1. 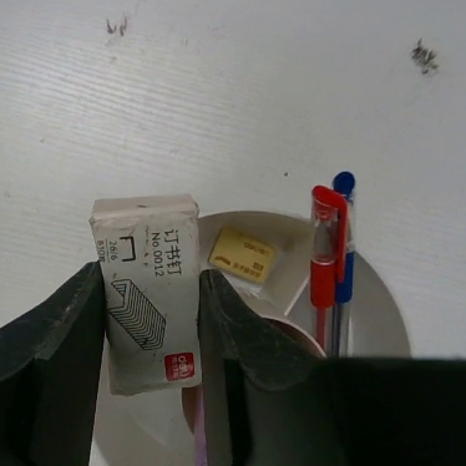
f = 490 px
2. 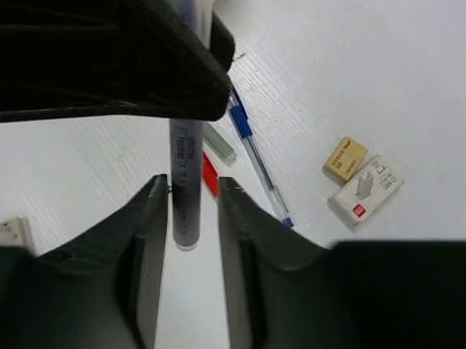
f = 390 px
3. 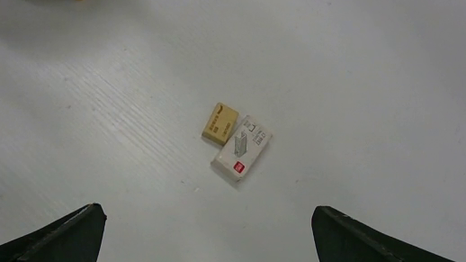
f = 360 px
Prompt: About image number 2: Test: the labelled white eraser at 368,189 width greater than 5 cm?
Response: no

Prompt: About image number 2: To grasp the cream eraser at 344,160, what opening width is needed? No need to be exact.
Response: about 2 cm

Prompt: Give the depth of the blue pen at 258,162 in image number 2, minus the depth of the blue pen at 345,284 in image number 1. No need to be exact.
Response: 13 cm

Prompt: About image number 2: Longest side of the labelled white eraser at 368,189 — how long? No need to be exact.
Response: about 6 cm

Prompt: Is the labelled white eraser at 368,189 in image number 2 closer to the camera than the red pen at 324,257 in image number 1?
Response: no

